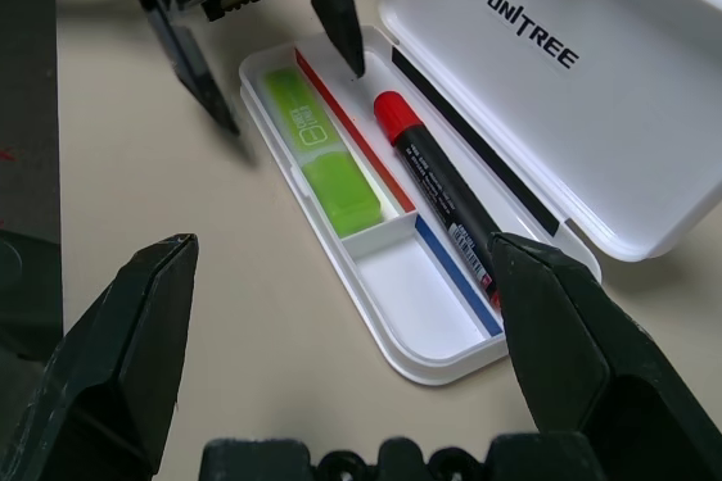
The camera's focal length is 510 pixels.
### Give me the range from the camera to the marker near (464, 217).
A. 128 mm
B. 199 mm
B

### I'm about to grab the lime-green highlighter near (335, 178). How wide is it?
23 mm

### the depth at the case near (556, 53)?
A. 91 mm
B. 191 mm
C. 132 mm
B

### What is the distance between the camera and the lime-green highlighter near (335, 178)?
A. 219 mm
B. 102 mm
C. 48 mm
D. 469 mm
A

